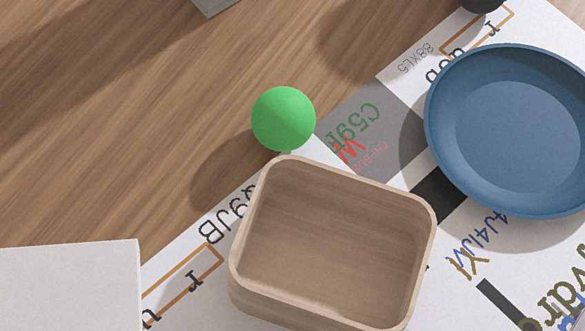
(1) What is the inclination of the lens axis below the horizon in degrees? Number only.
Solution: 63
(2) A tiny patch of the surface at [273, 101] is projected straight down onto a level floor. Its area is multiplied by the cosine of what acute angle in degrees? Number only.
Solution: 22
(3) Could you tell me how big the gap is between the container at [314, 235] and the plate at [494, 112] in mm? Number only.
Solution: 40
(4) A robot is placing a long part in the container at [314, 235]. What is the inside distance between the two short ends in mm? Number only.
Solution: 108
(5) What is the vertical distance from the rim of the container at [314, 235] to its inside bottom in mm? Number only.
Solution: 44
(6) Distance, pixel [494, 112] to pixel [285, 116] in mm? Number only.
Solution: 163
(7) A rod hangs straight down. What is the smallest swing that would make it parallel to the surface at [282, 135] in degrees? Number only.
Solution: 30
